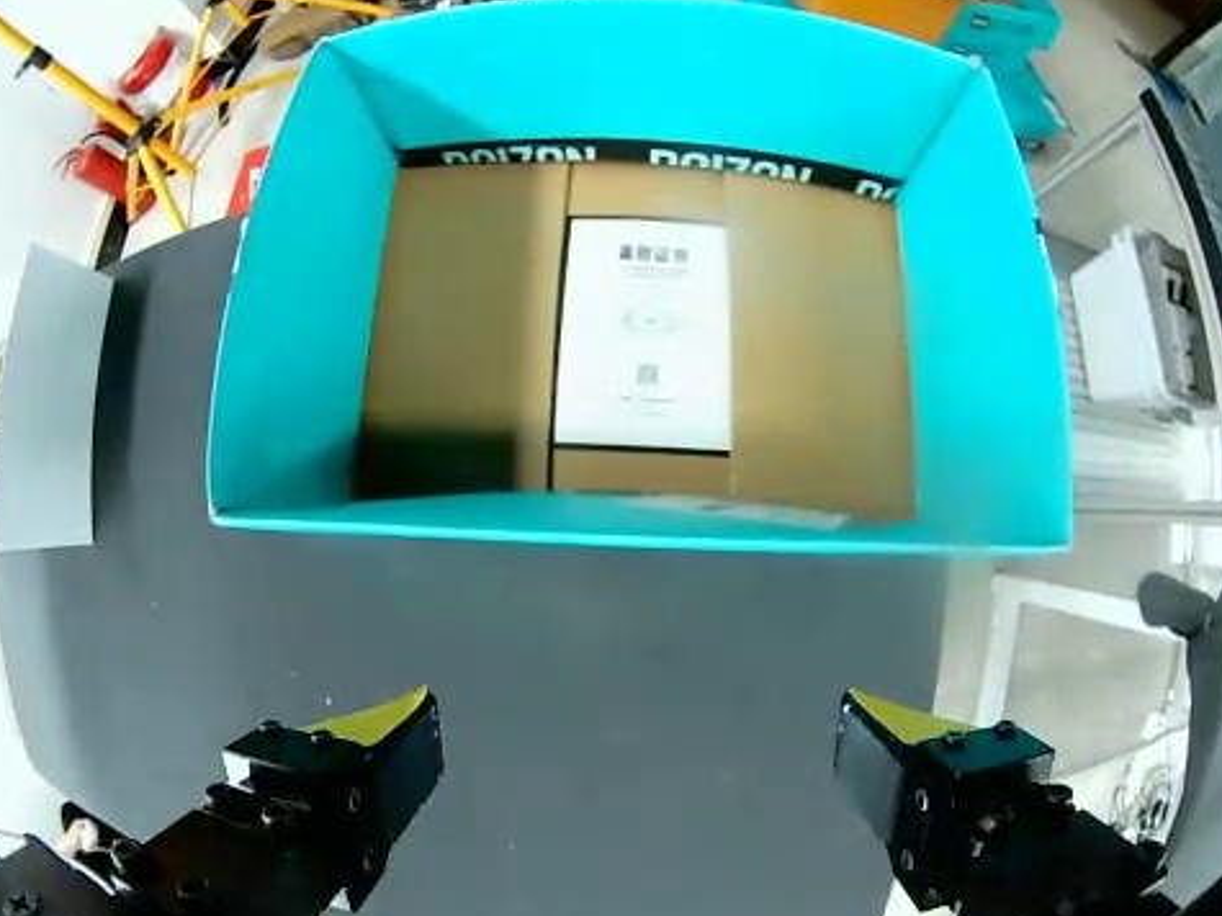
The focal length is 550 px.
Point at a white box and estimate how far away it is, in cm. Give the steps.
Position in the image: (644, 376)
Endpoints: (563, 330), (730, 338)
Apparent size = √((730 − 563)² + (338 − 330)²) = 167 px
Actual size ≈ 11.1 cm
Distance = focal length × actual size ÷ apparent size = 550 × 11.1 ÷ 167 = 36.6 cm
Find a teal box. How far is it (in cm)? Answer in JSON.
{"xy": [734, 81], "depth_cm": 24.6}
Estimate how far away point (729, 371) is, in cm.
34.6
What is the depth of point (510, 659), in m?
0.35
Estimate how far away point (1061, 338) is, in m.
0.20
